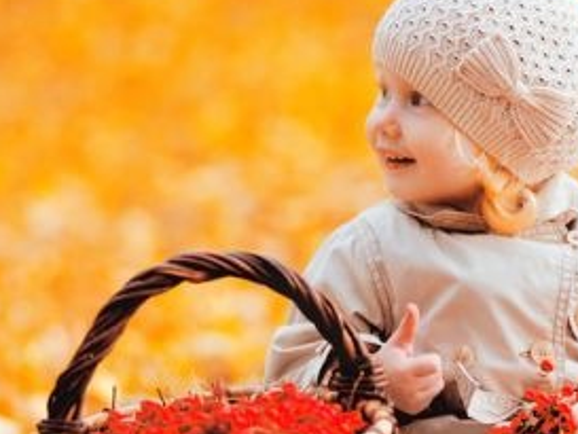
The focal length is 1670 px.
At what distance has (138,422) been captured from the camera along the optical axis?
97.3 inches

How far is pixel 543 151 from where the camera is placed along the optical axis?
9.09 ft

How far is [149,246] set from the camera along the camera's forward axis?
21.2 feet

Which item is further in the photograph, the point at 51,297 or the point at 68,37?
the point at 68,37

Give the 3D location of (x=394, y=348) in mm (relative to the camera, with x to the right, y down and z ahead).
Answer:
(168, 208, 2644)

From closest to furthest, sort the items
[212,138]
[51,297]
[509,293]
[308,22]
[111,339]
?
[111,339], [509,293], [51,297], [212,138], [308,22]

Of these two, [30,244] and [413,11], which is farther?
[30,244]

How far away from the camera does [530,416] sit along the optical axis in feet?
8.71

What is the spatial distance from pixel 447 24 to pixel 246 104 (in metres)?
5.67

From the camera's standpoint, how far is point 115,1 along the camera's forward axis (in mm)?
10342

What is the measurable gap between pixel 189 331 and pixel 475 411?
9.08 feet

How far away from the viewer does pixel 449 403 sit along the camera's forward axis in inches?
112

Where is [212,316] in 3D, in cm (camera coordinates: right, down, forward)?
(-26, 33, 559)

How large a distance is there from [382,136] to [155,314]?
2941mm

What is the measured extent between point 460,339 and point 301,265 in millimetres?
3262

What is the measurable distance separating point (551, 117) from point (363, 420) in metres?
0.62

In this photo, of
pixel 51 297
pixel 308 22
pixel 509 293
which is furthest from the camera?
pixel 308 22

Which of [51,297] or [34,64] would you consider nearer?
[51,297]

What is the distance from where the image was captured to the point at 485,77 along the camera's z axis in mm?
2691

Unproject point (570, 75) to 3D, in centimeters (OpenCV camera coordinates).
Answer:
(46, -23, 273)

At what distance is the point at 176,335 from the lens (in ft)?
17.8

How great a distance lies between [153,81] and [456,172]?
6234mm

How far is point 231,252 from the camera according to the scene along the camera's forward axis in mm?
2416
